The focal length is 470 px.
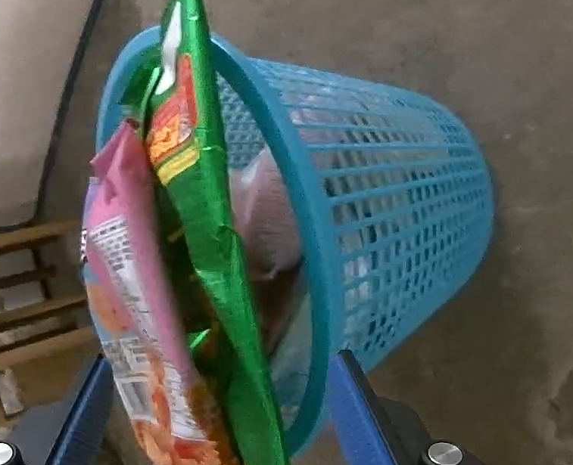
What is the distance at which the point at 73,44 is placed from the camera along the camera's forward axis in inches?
34.76

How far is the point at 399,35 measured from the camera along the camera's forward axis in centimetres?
33.1

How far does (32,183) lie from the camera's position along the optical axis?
1.404 m

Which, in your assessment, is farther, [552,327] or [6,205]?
[6,205]

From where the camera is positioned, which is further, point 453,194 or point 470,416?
point 470,416

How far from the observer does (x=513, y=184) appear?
0.943ft

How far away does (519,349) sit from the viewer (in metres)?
0.300

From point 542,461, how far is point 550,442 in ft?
0.063

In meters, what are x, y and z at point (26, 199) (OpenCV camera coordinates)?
(-0.941, -0.130, 1.501)

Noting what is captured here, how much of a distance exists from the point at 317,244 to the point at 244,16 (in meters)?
0.407

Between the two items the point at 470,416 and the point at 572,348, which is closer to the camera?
the point at 572,348

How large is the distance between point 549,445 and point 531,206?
0.178 m

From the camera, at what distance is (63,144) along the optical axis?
45.23 inches

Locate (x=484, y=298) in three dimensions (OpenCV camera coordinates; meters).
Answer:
(0.148, 0.047, 0.320)

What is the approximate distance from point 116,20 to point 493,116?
695mm

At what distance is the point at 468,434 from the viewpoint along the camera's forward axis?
34.1 cm

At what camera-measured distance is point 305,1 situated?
1.298ft
